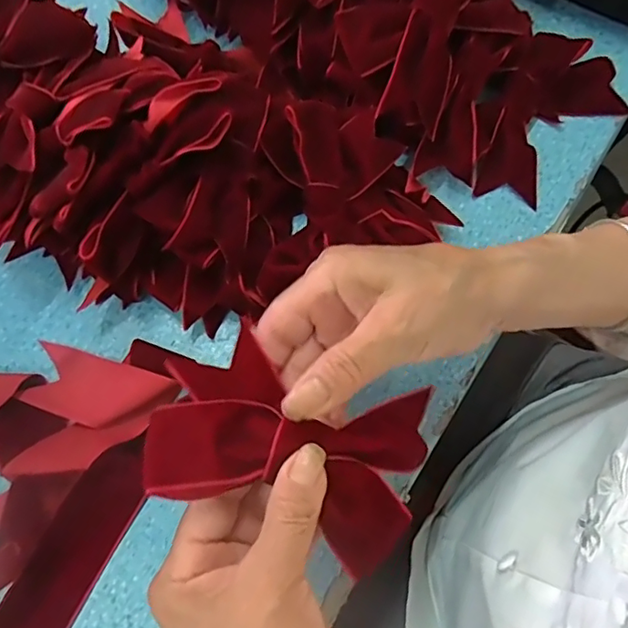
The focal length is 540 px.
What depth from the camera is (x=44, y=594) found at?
0.292 metres

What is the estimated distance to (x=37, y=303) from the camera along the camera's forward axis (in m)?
0.333

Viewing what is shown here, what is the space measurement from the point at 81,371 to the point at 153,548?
108 mm

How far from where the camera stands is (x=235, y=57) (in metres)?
0.368

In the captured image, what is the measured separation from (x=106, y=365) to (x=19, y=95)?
0.531ft

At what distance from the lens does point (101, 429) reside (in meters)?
0.297

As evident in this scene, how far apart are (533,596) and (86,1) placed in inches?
18.82

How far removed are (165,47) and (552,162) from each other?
0.266m

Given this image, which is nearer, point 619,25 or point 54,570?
point 54,570

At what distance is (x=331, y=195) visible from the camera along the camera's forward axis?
323mm

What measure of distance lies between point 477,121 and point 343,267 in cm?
17.2

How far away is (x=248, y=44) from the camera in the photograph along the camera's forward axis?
35.8 cm

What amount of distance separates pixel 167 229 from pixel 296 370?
0.104 metres

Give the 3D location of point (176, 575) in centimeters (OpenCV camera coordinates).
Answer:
(-5.4, 10.3, 21.4)

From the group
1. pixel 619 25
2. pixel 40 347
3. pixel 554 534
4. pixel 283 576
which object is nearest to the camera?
pixel 283 576

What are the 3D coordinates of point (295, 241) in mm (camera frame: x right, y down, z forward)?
(-11, -44, 329)

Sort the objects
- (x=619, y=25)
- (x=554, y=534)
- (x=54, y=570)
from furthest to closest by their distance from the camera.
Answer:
(x=619, y=25)
(x=54, y=570)
(x=554, y=534)

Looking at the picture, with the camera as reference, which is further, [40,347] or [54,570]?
[40,347]

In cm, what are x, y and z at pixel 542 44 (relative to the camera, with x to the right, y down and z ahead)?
(15.3, -18.1, 36.4)

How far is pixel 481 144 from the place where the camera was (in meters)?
0.348

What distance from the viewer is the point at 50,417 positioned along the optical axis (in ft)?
1.012

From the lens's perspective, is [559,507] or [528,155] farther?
[528,155]

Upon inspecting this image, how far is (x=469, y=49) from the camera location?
335 millimetres
